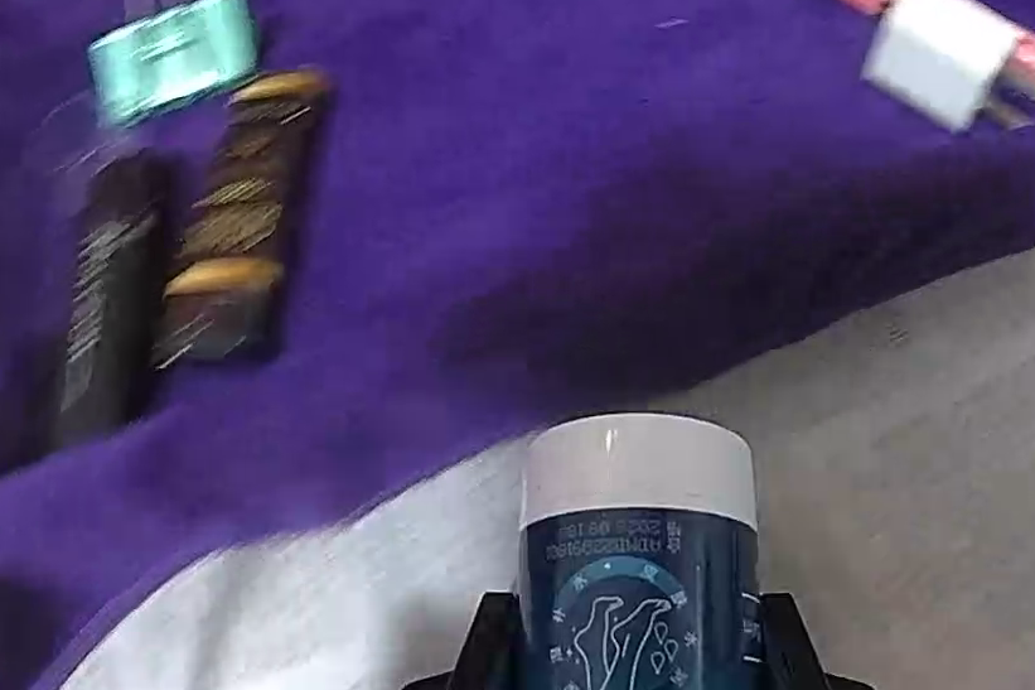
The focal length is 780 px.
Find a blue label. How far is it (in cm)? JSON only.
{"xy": [637, 678], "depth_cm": 9.0}
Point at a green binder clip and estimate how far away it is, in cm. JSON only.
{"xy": [182, 46], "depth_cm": 15.9}
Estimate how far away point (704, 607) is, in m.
0.096
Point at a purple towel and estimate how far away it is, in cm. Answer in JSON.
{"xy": [617, 165], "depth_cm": 16.0}
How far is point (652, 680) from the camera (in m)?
0.090
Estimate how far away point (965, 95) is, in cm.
15.9
